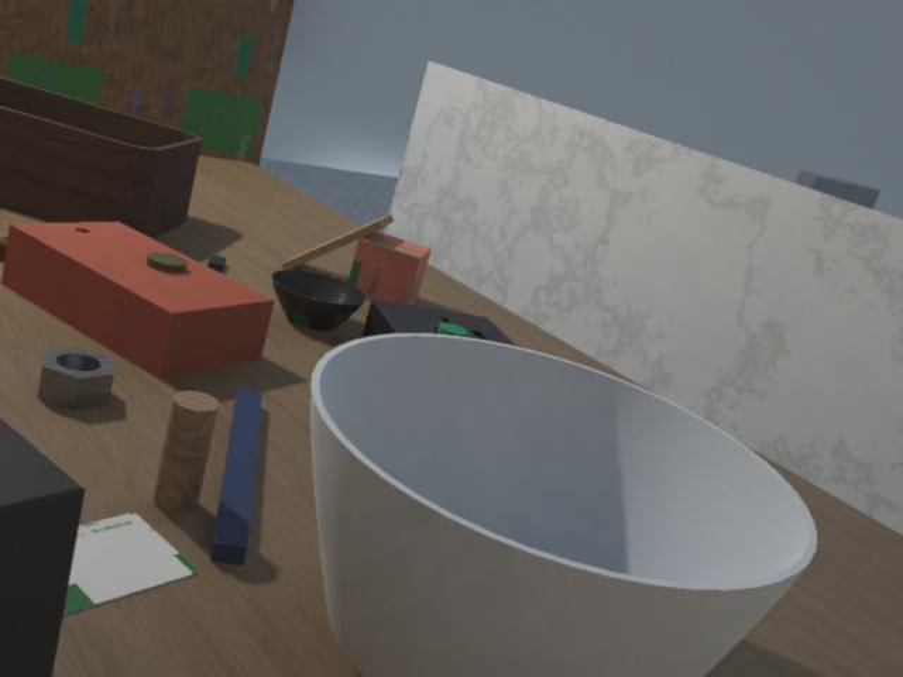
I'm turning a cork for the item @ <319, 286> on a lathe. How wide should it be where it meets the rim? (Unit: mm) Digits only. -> 77
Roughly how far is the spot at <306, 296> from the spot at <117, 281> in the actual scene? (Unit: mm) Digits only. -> 217
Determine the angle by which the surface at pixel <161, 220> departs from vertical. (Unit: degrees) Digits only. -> 0
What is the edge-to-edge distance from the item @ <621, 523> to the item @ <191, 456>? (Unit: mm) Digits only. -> 57
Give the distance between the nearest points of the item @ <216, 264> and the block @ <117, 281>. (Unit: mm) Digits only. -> 103
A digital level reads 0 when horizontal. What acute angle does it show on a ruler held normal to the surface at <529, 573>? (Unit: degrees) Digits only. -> 12
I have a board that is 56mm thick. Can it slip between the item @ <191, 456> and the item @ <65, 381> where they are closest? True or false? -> true
